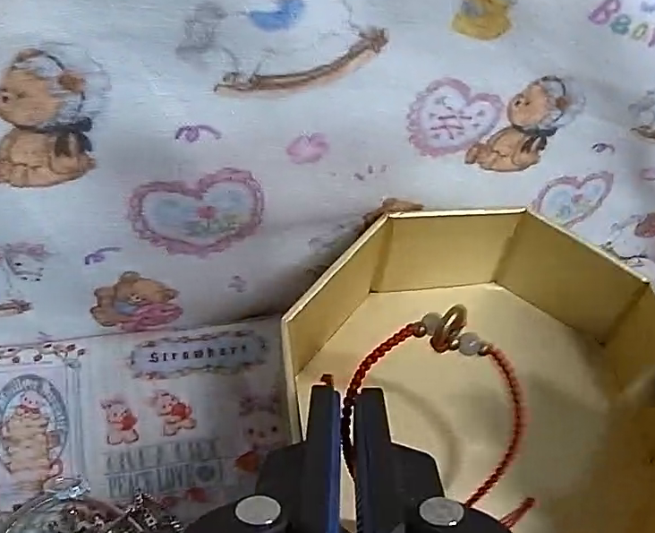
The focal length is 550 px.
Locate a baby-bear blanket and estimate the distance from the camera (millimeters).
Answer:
(161, 20), 101 millimeters

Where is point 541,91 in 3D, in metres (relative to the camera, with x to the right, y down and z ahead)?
(0.061, -0.050, 0.143)

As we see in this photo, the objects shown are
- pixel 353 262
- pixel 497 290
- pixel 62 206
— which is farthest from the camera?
pixel 497 290

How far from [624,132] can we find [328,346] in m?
0.123

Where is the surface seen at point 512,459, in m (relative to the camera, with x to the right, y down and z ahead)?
(0.057, 0.060, 0.157)

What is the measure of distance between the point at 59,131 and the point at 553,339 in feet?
0.569

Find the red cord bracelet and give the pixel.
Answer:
(435, 379)

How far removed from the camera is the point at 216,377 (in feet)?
0.555

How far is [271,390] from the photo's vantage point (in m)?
0.170

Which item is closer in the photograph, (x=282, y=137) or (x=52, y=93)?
(x=52, y=93)

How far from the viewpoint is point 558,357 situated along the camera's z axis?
18.4cm

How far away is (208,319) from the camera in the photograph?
0.596 ft

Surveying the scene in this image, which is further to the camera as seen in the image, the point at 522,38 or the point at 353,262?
the point at 353,262

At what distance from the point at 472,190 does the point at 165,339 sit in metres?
0.111

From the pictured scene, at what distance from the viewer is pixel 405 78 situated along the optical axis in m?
0.131

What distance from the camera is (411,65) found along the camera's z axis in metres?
0.128

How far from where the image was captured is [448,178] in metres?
0.163

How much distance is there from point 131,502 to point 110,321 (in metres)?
0.060

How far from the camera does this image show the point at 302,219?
16.0 centimetres

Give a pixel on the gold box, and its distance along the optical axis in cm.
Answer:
(653, 342), 15.5 cm
